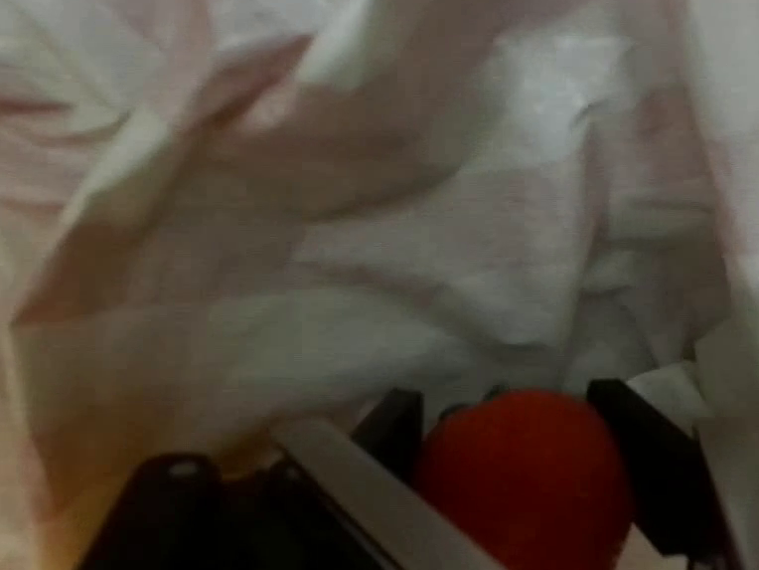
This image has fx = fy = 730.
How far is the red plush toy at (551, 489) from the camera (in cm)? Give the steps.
Physical size ≈ 3.8 cm
Edge pixels: (459, 412), (621, 548)
Apparent size = √((621 - 459)² + (548 - 412)²) = 212 px
Distance = focal length · physical size / apparent size = 730 · 3.8 / 212 = 13.1 cm
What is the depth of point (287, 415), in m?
0.162
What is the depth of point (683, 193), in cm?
14.9
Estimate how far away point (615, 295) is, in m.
0.162
